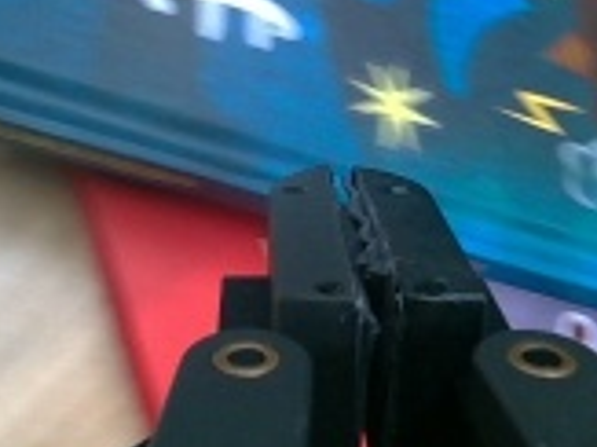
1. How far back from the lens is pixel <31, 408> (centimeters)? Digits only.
14
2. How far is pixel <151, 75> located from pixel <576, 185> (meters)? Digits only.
0.11
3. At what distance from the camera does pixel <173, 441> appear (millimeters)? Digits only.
62
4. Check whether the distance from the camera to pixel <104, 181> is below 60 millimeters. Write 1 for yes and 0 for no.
0
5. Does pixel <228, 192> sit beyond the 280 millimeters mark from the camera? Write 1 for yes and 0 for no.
0
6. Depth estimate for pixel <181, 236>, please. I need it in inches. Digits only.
6
